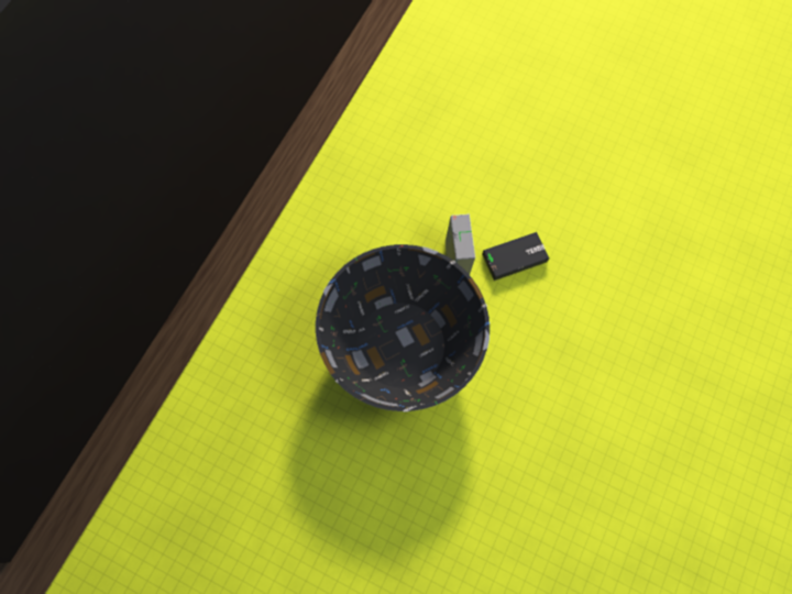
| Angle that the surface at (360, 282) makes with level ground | 65° |
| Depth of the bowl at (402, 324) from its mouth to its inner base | 7 cm |
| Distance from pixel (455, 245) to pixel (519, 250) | 9 cm |
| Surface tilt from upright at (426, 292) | 29° |
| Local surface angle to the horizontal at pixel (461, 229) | 0° |
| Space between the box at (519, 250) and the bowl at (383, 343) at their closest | 6 cm |
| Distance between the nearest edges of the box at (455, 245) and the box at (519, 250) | 2 cm |
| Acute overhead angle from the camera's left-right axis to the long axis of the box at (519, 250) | 21° |
